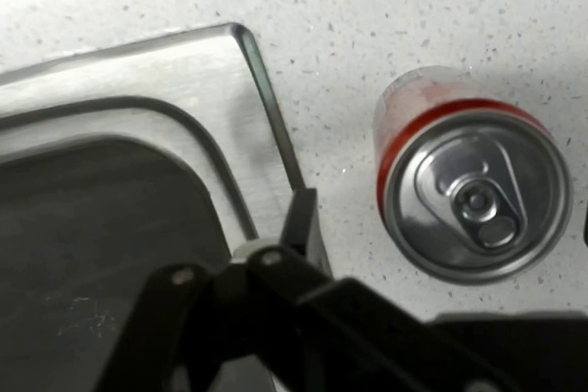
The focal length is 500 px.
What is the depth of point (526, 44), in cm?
23.4
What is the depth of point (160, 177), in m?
0.384
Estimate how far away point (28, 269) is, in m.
0.412
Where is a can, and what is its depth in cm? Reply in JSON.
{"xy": [473, 173], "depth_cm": 14.1}
